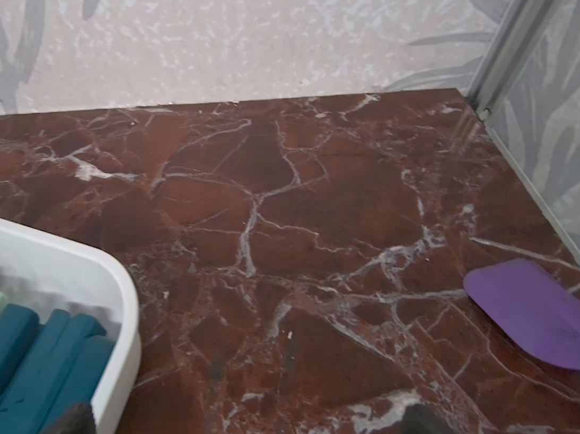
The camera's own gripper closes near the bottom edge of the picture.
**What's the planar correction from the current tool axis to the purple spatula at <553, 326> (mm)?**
right 213 millimetres and down 86 millimetres

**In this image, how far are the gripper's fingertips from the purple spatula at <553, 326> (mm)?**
263 millimetres

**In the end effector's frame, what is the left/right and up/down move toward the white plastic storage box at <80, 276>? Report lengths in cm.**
left 11.4 centimetres and down 5.8 centimetres

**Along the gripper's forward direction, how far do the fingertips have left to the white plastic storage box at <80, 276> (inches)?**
5.5 inches

